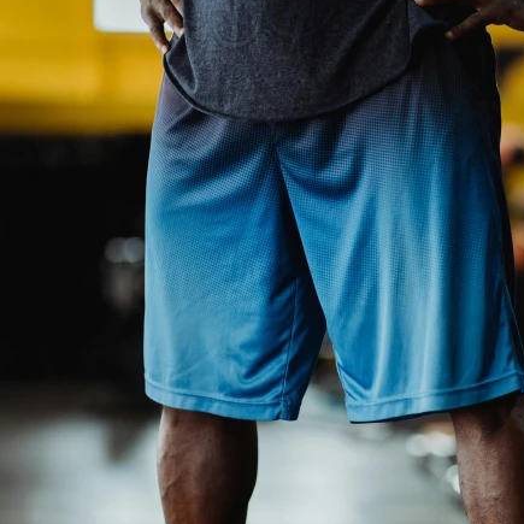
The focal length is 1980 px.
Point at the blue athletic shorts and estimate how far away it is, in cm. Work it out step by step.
Location: (336, 249)
Opposite edges: (148, 315), (502, 192)
Size in the image = √((502 − 148)² + (315 − 192)²) = 375 px
Actual size ≈ 46.5 cm
Distance from the camera = focal length × actual size ÷ size in the image = 1980 × 46.5 ÷ 375 = 245.5 cm
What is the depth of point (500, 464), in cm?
239.0
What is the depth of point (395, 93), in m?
2.434
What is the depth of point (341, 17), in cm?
245.4
